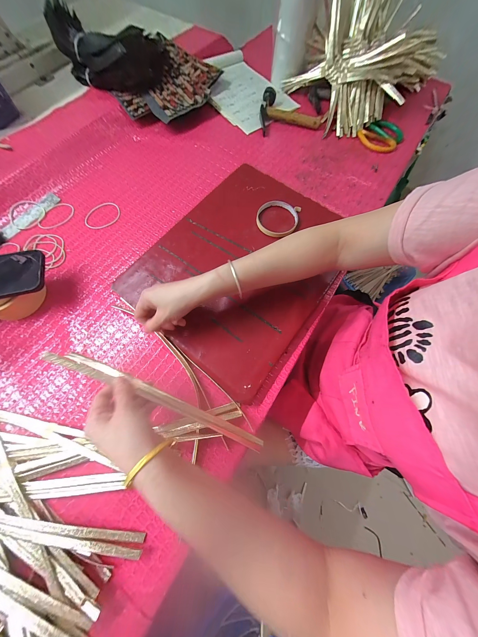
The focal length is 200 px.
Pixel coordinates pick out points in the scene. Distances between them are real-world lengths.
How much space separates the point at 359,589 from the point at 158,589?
0.242 m

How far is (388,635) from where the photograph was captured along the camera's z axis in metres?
0.143

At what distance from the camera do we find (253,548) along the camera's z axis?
0.178 metres

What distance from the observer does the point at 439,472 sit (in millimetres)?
166

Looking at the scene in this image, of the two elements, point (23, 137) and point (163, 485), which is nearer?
point (163, 485)

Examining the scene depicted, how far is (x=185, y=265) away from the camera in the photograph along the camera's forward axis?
371 mm

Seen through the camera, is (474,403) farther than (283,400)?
No

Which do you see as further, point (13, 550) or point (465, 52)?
point (465, 52)

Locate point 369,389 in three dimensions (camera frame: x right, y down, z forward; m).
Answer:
(0.157, 0.086, 0.246)

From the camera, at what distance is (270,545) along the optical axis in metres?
0.181

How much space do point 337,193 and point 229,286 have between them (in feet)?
1.253

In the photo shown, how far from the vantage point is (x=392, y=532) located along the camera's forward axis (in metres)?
0.874

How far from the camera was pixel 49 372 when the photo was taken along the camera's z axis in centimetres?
33.2

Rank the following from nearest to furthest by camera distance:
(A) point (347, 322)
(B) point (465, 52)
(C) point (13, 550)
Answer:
(C) point (13, 550)
(A) point (347, 322)
(B) point (465, 52)

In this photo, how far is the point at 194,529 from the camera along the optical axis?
0.171 meters

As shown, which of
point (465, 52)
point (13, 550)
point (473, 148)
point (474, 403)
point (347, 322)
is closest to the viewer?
point (474, 403)

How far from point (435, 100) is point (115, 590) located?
1.251 metres

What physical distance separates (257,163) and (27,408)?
658 millimetres

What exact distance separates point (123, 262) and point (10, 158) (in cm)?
35.6

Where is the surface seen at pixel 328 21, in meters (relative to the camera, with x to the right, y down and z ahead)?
(0.207, -0.690, 0.473)

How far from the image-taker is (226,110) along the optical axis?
55.4 cm

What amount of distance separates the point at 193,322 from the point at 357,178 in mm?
499

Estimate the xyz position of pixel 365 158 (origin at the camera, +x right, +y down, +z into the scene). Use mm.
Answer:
(300, -379, 482)
